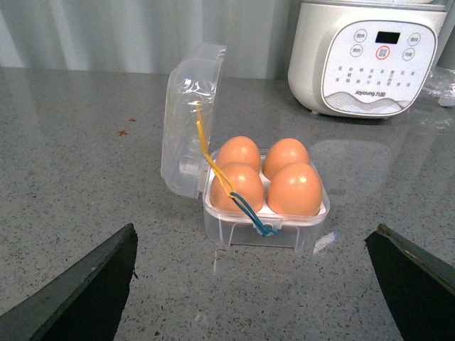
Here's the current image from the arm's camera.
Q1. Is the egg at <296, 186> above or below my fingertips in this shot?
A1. above

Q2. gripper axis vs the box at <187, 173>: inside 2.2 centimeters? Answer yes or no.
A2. no

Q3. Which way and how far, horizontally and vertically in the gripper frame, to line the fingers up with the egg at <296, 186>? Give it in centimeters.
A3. right: 4.2 centimeters, down: 4.3 centimeters

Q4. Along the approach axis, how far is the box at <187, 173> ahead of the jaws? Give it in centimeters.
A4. 9.5 centimeters

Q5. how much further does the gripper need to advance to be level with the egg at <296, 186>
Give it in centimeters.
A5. 10.1 centimeters

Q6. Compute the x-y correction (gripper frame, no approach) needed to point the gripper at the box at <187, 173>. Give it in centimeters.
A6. left: 3.7 centimeters, down: 2.9 centimeters

